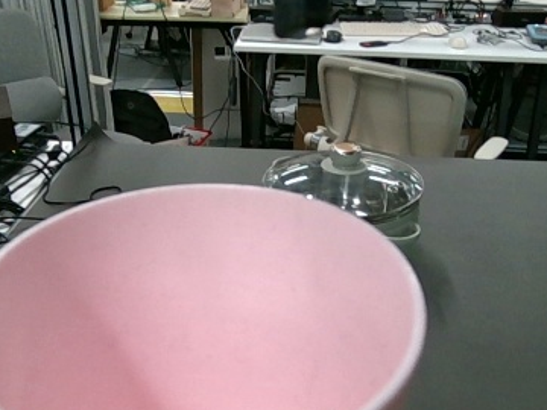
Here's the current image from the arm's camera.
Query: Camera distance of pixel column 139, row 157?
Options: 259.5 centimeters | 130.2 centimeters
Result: 130.2 centimeters
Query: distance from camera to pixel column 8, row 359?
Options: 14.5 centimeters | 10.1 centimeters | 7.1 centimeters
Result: 10.1 centimeters
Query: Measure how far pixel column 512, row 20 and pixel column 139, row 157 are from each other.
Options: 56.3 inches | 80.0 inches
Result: 80.0 inches
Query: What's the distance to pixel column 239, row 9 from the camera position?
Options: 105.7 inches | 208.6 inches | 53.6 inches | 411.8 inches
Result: 105.7 inches
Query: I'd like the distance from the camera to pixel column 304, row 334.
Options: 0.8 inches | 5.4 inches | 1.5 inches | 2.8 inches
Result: 5.4 inches
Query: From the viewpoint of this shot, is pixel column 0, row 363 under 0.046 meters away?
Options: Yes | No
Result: No
